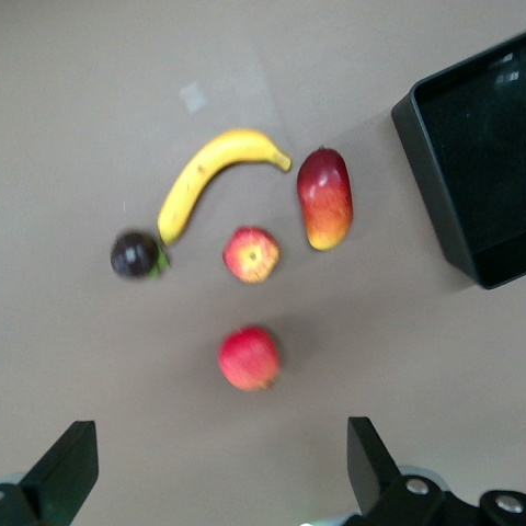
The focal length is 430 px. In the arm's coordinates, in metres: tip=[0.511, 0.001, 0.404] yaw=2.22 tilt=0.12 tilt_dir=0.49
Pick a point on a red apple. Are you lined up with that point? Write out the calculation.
Red apple: at (252, 251)
Spot straight below the gripper: (249, 258)
Offset right in the picture ~ 0.004 m
Offset up in the picture ~ 0.007 m
Picture right, in the arm's axes = (cos(yaw), sin(yaw)) = (cos(2.22), sin(2.22)) = (-0.605, 0.797)
Picture up, in the arm's axes = (-sin(yaw), cos(yaw)) = (-0.797, -0.605)
Move = offset right * picture right + offset up * picture up = 0.004 * (-0.605, 0.797) + 0.007 * (-0.797, -0.605) = (-0.008, -0.001) m
Goal = tip + move = (0.511, 0.001) + (-0.008, -0.001) = (0.503, 0.000) m
Length of the move = sqrt((-0.008)**2 + (-0.001)**2) = 0.008 m
Lined up (within 0.02 m)? 0.008 < 0.02, so yes
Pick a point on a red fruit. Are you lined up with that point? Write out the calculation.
Red fruit: at (250, 361)
Spot straight below the gripper: (249, 258)
Offset right in the picture ~ -0.001 m
Offset up in the picture ~ -0.129 m
Picture right, in the arm's axes = (cos(yaw), sin(yaw)) = (cos(2.22), sin(2.22)) = (-0.605, 0.797)
Picture up, in the arm's axes = (-sin(yaw), cos(yaw)) = (-0.797, -0.605)
Move = offset right * picture right + offset up * picture up = -0.001 * (-0.605, 0.797) + (-0.129) * (-0.797, -0.605) = (0.103, 0.077) m
Goal = tip + move = (0.511, 0.001) + (0.103, 0.077) = (0.614, 0.078) m
Length of the move = sqrt(0.103**2 + 0.077**2) = 0.129 m
Lined up (within 0.02 m)? 0.129 >= 0.02, so no
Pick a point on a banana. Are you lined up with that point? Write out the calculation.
Banana: at (240, 145)
Spot straight below the gripper: (249, 258)
Offset right in the picture ~ -0.009 m
Offset up in the picture ~ 0.132 m
Picture right, in the arm's axes = (cos(yaw), sin(yaw)) = (cos(2.22), sin(2.22)) = (-0.605, 0.797)
Picture up, in the arm's axes = (-sin(yaw), cos(yaw)) = (-0.797, -0.605)
Move = offset right * picture right + offset up * picture up = -0.009 * (-0.605, 0.797) + 0.132 * (-0.797, -0.605) = (-0.100, -0.087) m
Goal = tip + move = (0.511, 0.001) + (-0.100, -0.087) = (0.411, -0.086) m
Length of the move = sqrt((-0.100)**2 + (-0.087)**2) = 0.133 m
Lined up (within 0.02 m)? 0.133 >= 0.02, so no
